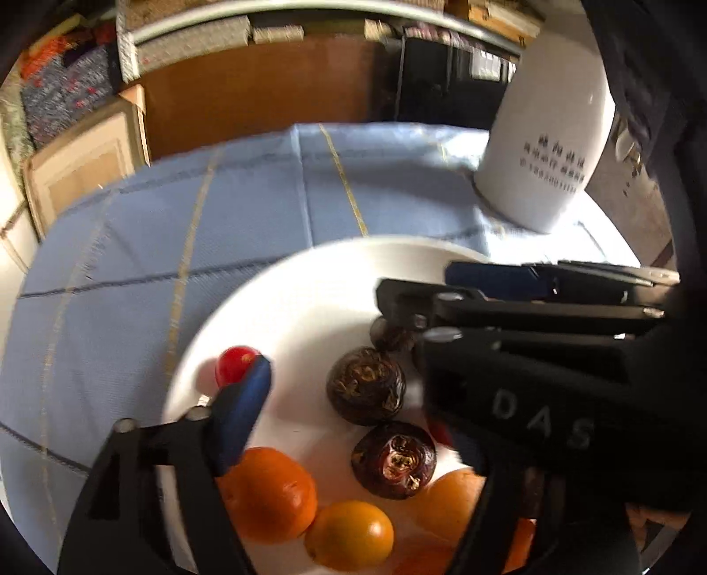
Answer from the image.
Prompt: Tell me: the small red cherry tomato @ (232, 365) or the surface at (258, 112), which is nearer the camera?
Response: The nearer one is the small red cherry tomato @ (232, 365).

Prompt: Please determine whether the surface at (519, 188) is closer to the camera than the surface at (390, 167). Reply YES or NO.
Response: YES.

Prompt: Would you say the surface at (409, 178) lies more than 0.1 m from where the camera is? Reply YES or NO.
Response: YES.

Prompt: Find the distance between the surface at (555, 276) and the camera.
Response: Roughly 0.098 m.

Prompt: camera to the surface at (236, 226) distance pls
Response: That's 0.225 m.

